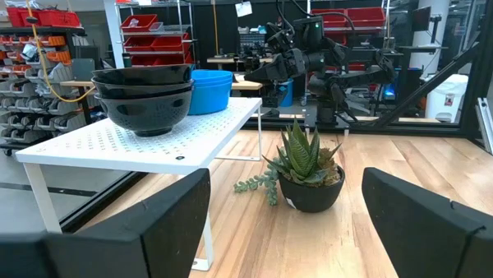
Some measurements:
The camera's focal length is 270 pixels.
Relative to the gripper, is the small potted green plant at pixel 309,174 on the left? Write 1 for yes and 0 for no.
0

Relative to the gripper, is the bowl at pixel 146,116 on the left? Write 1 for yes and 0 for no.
1

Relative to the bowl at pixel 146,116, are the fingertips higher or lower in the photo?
The fingertips are lower in the photo.

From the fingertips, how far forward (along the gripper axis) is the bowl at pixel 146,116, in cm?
Around 19.7 cm to go.

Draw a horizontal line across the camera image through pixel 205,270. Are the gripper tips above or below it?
The gripper tips appear above pixel 205,270 in the camera image.

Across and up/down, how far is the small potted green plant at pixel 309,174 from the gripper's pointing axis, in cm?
It's 5.2 cm to the right and 12.5 cm down.

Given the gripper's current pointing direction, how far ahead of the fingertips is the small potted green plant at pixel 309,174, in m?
About 0.240 m.

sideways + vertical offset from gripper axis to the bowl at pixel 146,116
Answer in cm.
To line the gripper up with the bowl at pixel 146,116 in its own frame, it should move 14.7 cm to the left and 2.7 cm down.

